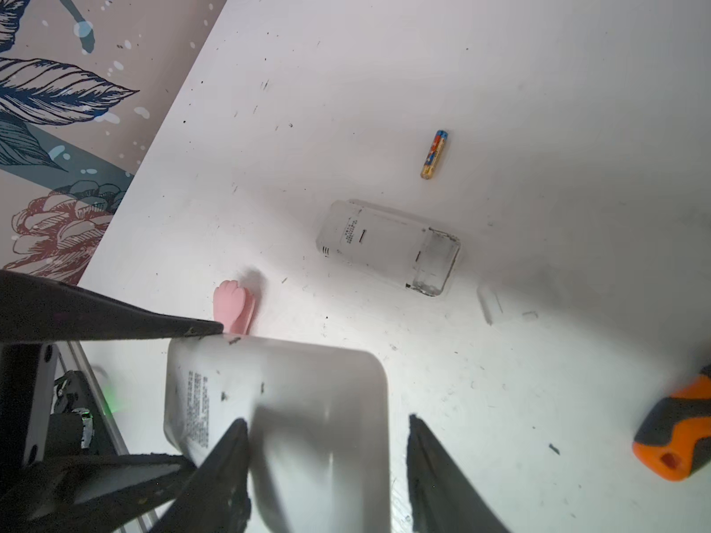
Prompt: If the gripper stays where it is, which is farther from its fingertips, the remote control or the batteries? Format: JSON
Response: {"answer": "batteries"}

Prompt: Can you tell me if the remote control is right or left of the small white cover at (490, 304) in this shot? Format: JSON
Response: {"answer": "left"}

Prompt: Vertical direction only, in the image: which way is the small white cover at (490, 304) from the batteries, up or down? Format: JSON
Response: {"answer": "down"}

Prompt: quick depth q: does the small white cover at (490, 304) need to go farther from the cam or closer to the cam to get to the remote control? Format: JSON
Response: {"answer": "closer"}

